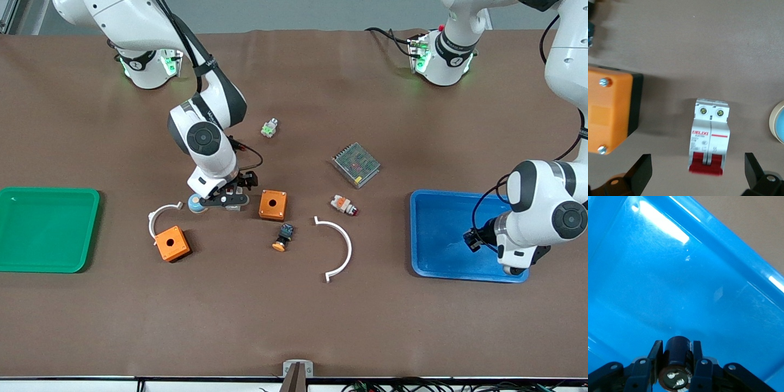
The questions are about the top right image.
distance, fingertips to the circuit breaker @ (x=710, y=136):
3.5 cm
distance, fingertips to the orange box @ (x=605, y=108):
9.9 cm
